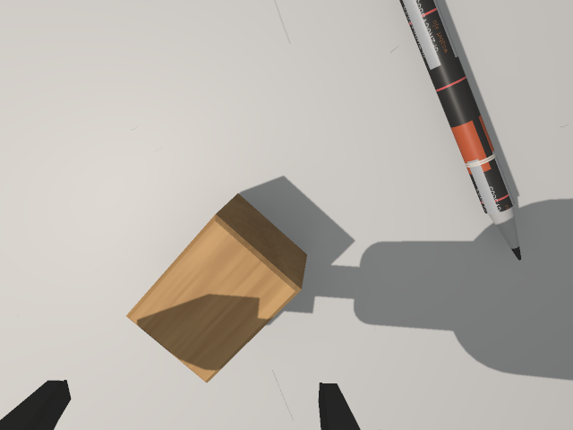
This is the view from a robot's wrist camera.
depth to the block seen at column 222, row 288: 142 millimetres
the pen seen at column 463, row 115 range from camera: 147 millimetres
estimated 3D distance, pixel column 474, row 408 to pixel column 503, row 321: 43 millimetres
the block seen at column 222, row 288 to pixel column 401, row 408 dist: 104 millimetres
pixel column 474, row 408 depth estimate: 185 millimetres
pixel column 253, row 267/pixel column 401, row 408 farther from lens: Pixel column 401, row 408
